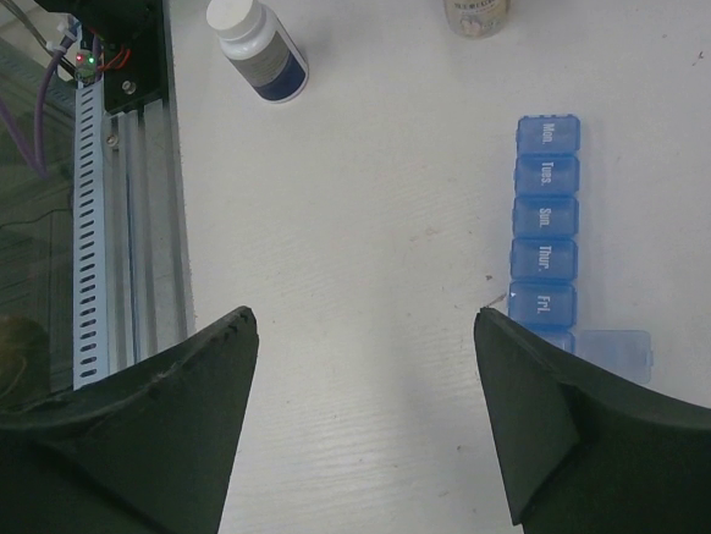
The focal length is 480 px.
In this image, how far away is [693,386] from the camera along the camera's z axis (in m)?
0.27

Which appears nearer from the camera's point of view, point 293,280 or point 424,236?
point 424,236

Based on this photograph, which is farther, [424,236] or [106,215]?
[106,215]

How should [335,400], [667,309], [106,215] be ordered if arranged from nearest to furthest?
[667,309] < [335,400] < [106,215]

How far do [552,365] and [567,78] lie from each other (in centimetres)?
31.0

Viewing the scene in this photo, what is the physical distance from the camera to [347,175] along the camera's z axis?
0.38 m

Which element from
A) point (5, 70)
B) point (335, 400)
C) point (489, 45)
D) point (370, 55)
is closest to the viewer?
point (335, 400)

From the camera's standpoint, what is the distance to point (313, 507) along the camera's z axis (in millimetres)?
320

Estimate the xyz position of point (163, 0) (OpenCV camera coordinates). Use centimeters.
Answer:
(-20.3, -28.1, 50.1)

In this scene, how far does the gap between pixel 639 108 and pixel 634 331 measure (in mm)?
156

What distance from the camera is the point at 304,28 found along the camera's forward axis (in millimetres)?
428

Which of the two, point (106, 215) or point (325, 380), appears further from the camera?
point (106, 215)

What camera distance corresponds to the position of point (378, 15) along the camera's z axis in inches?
15.97

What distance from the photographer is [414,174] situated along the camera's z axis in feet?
1.17

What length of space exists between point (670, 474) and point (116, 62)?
1.863 feet

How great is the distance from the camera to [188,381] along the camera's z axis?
9.5cm

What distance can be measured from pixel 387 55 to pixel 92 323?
0.34 m

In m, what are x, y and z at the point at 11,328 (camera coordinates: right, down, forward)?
(-0.329, 0.058, 0.461)

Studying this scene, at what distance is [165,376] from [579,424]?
0.07m

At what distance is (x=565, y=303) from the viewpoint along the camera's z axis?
0.28 metres

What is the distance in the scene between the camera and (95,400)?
0.258 ft

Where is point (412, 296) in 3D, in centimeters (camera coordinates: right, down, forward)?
(4.0, 2.1, 33.4)

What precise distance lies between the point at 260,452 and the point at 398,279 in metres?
0.16
